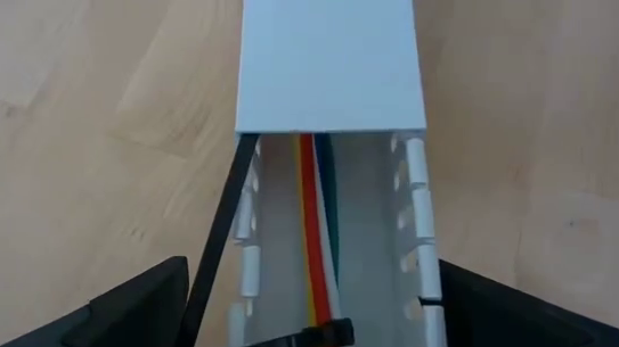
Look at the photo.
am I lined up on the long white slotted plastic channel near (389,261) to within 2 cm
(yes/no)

no

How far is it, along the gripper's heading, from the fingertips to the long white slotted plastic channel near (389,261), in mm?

Close to 18 mm.

